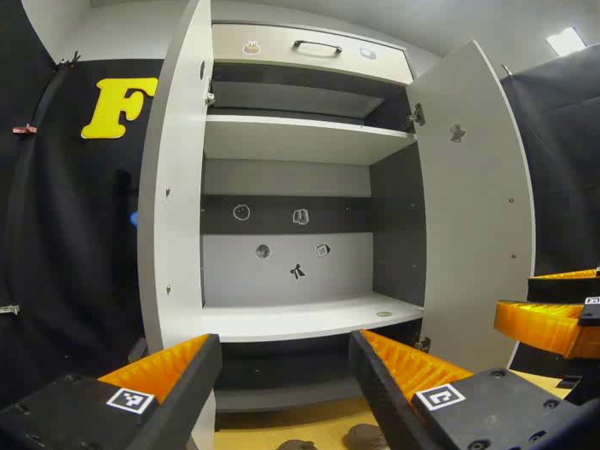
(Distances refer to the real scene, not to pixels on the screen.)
Query: From the point at (131, 338), how far is the point at (181, 86)?
Result: 36.6 in
Query: Can you tell if the point at (181, 86) is more than 16 in away from the camera?
Result: nope
Query: how far the point at (181, 137) from the point at (60, 116)
Result: 38.4 in
Query: distance the point at (241, 230) and the point at (435, 81)
Result: 25.2 in
Query: Does the camera see the point at (131, 338) at a greater distance than the point at (181, 137)?
Result: yep
Query: Depth-wise, which is further back, the point at (435, 81) or the point at (60, 116)?
Result: the point at (60, 116)
Query: Range to the point at (241, 230)?
Result: 28.3 in
Query: How far is the point at (343, 283) from me, looking through this camera?
Result: 30.6 in
